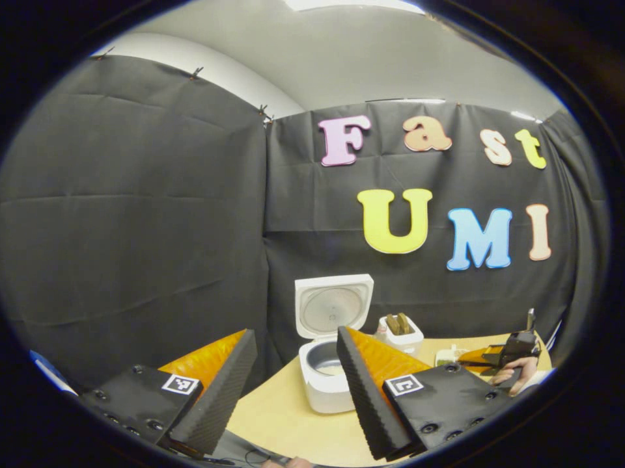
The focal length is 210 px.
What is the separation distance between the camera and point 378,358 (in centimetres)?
9.6

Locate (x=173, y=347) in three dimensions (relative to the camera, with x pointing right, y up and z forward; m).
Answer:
(-0.552, -0.525, 0.580)

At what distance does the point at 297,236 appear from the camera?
1.156m

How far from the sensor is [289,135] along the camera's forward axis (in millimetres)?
1228

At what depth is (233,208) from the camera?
39.11 inches

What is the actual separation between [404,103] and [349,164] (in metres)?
0.604

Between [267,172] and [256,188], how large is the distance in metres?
0.186

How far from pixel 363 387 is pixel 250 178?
1.204 m

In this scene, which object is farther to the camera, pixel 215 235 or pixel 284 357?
pixel 284 357

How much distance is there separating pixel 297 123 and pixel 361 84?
1845 mm

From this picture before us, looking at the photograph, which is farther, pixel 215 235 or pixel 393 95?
pixel 393 95

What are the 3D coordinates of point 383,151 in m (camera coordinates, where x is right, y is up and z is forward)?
(0.390, 0.505, 0.996)

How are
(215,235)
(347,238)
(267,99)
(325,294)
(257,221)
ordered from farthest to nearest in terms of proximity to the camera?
(267,99) → (257,221) → (347,238) → (215,235) → (325,294)

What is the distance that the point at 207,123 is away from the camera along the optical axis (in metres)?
0.802

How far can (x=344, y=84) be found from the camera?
2.120m

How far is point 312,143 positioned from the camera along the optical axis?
3.808ft

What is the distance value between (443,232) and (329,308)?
67.7cm

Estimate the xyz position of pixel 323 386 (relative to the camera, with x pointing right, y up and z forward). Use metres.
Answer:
(0.040, -0.464, 0.416)

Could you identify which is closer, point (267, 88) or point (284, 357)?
point (284, 357)

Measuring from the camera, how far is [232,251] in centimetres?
96.9

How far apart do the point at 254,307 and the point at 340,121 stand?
134.5 centimetres

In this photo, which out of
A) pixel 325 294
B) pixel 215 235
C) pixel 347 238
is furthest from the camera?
pixel 347 238

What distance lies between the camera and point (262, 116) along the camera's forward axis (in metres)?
1.253
